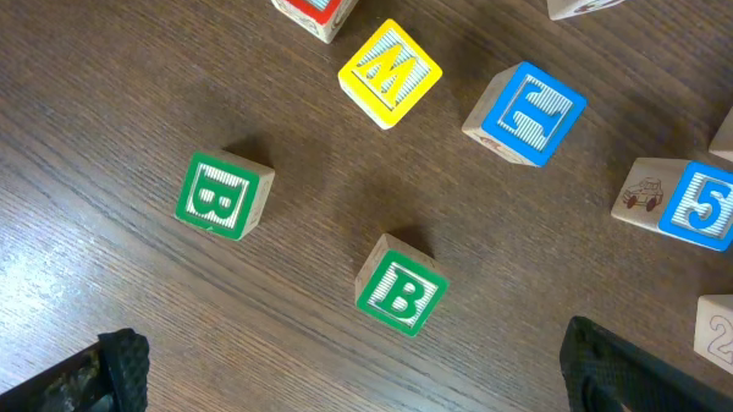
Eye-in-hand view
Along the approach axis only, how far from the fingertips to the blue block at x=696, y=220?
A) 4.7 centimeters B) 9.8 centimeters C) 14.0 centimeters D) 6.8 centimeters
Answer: D
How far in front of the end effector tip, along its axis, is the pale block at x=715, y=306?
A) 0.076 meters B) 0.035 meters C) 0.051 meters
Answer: A
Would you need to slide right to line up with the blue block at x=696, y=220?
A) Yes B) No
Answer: A
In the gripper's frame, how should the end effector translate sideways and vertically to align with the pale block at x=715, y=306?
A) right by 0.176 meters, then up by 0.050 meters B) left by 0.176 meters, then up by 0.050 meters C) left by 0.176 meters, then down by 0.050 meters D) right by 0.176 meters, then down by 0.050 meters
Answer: D
